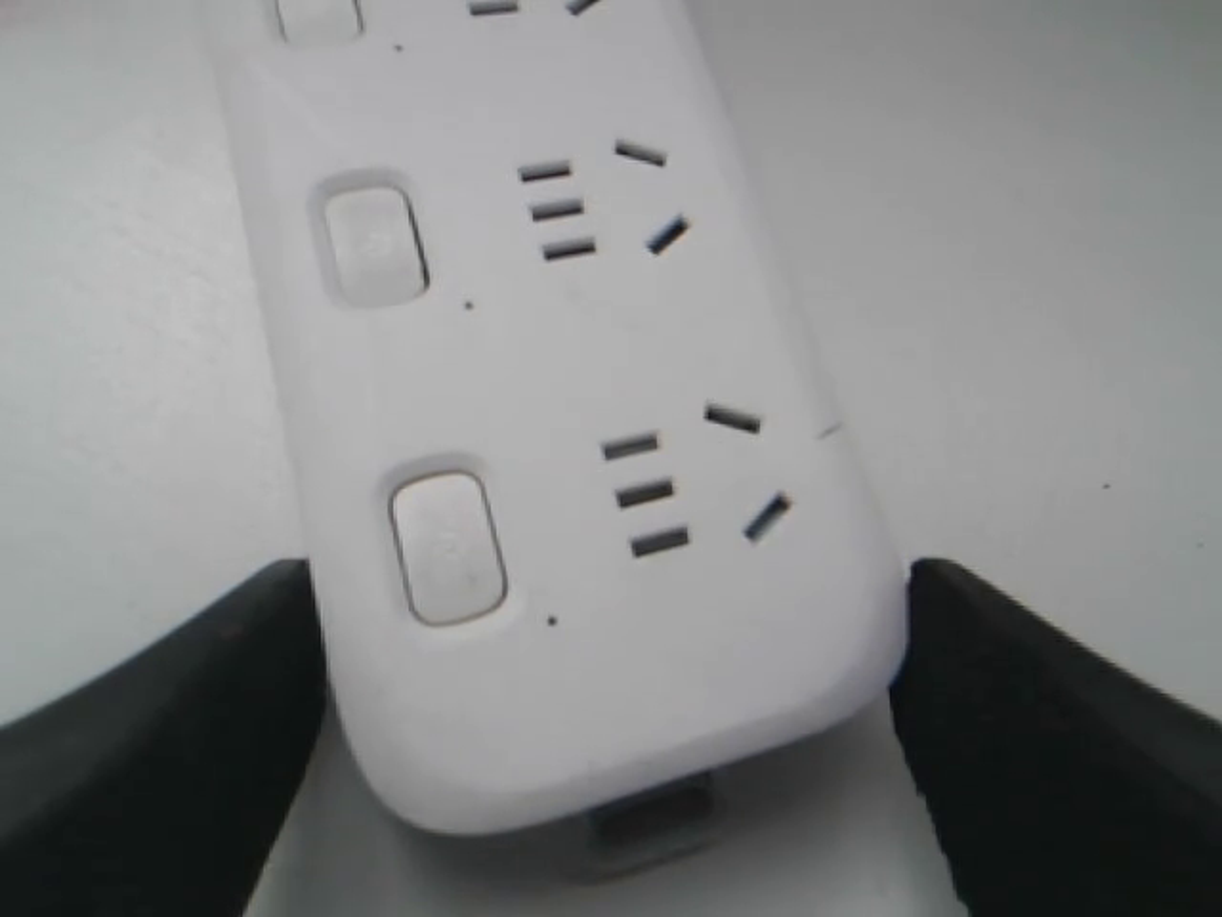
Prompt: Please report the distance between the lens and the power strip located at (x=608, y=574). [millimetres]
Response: Estimated at 99 mm.

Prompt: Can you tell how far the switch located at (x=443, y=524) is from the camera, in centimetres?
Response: The camera is 10.0 cm from the switch located at (x=443, y=524).

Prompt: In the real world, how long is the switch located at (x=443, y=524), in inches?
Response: Looks like 0.6 in.

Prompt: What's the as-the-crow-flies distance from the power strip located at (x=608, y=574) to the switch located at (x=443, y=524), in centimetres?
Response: Straight line: 1.8 cm.

